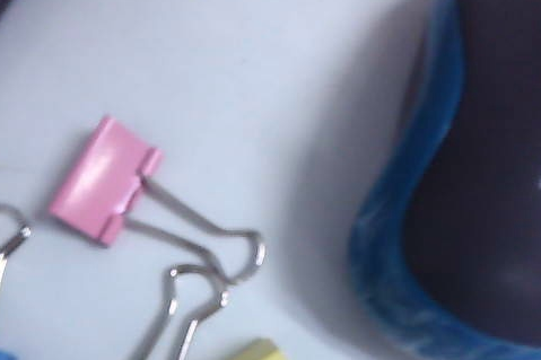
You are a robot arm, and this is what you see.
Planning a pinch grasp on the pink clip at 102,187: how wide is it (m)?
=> 0.015 m
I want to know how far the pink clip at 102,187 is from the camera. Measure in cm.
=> 11.6 cm
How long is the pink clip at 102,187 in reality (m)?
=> 0.025 m
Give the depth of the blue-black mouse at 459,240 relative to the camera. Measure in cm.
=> 9.1 cm
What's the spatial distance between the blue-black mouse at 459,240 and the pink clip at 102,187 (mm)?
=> 74 mm
